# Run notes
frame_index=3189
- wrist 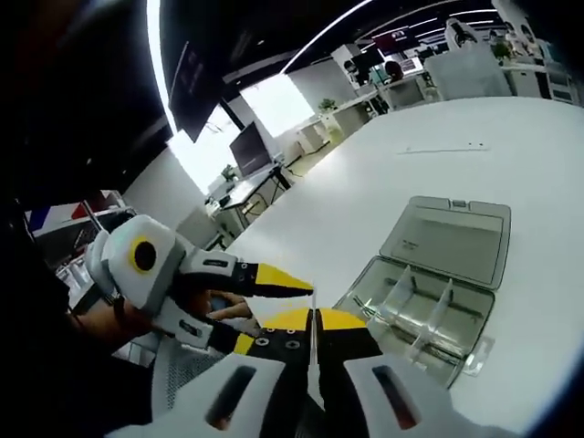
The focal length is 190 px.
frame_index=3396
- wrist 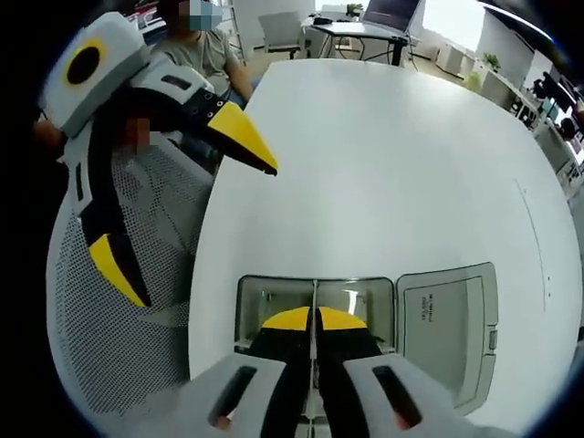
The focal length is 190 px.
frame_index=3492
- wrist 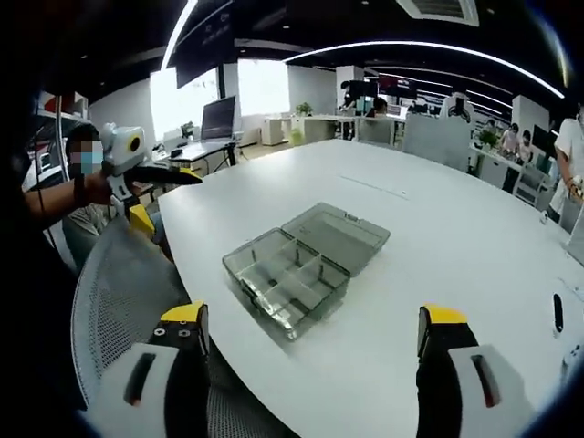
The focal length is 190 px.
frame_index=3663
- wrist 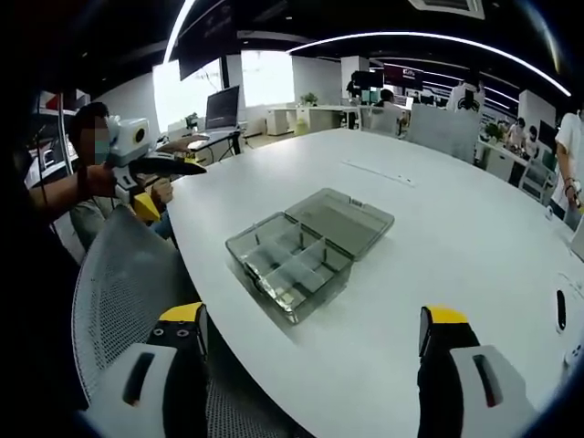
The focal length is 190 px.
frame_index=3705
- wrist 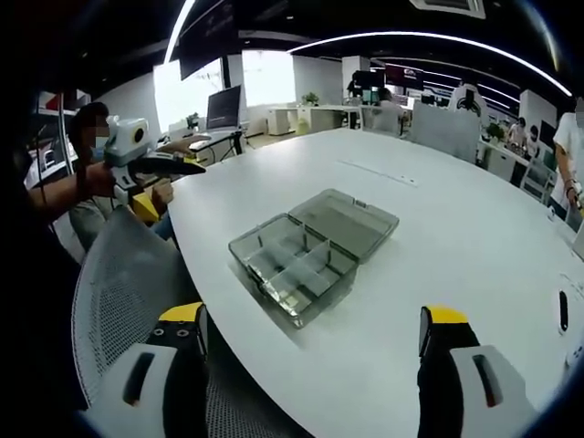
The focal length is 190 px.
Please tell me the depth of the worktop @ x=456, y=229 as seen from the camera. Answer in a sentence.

It's roughly 0.33 m from the lens.

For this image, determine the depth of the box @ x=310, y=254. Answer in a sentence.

Its depth is about 0.25 m.

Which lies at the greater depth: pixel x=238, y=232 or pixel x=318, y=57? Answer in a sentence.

Pixel x=318, y=57 is further away.

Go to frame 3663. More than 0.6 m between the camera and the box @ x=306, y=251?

no

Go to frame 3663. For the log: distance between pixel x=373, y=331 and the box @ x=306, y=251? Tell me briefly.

Estimated: 0.14 m.

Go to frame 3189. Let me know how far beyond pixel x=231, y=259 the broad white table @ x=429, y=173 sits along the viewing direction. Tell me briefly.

0.20 m farther.

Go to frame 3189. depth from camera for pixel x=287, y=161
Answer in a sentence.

Pixel x=287, y=161 sits about 4.83 m away.

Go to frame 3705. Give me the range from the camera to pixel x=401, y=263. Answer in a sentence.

The camera is 0.28 m from pixel x=401, y=263.

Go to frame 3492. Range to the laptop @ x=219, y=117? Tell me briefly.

Maybe 0.85 m.

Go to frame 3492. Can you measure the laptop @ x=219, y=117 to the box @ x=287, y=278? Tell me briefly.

Approximately 0.98 m.

